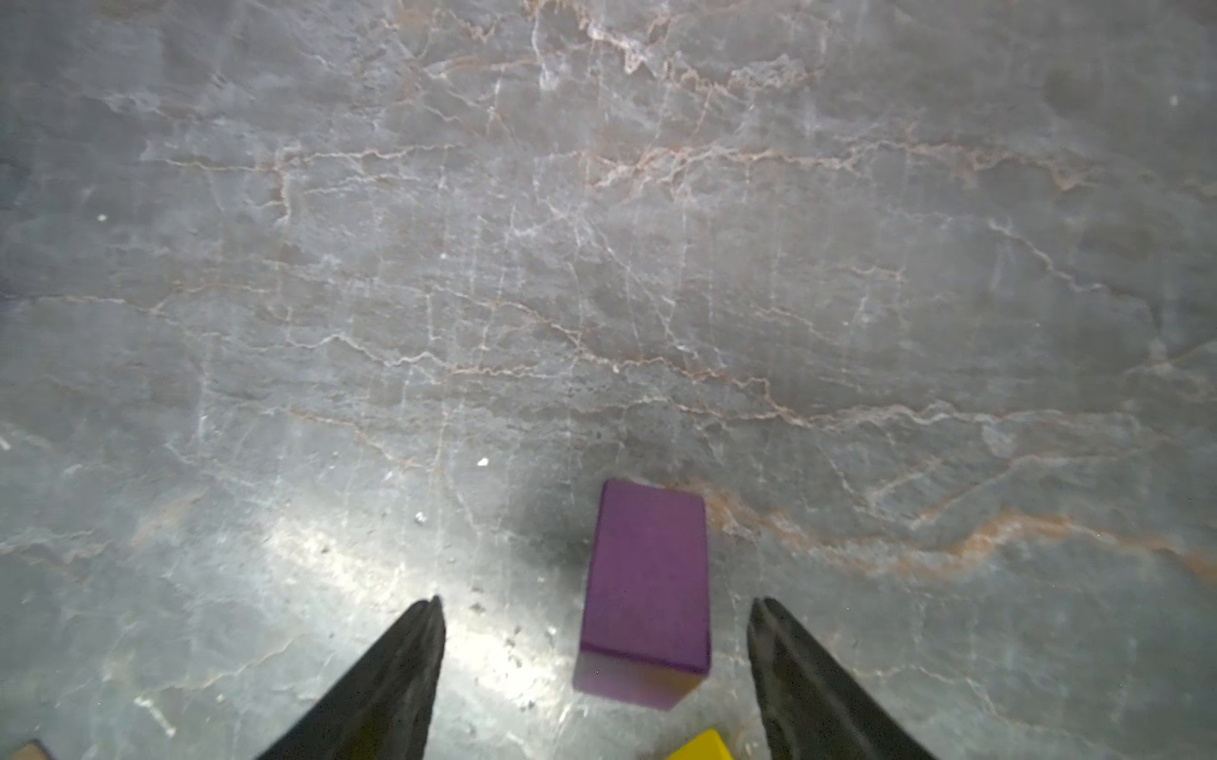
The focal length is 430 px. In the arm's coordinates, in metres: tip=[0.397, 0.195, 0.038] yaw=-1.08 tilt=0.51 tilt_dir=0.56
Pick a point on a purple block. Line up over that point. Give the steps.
Purple block: at (644, 642)
Where the gripper would land: (598, 616)
Gap right in the picture ≈ 0.010 m
Gap up in the picture ≈ -0.004 m
Picture right, in the arm's axes = (cos(yaw), sin(yaw)) = (cos(-1.08), sin(-1.08)) = (0.471, -0.882)
Picture up, in the arm's axes = (-sin(yaw), cos(yaw)) = (0.882, 0.471)
Move = gap right · picture right + gap up · picture up = 0.010 · (0.471, -0.882) + (-0.004) · (0.882, 0.471) = (0.001, -0.011) m
Target = tip + move = (0.397, 0.195) + (0.001, -0.011) = (0.398, 0.184) m
Length of the move = √(0.001² + (-0.011)²) = 0.011 m
Lined up to begin with (within 0.02 m)? 0.011 < 0.02, so yes
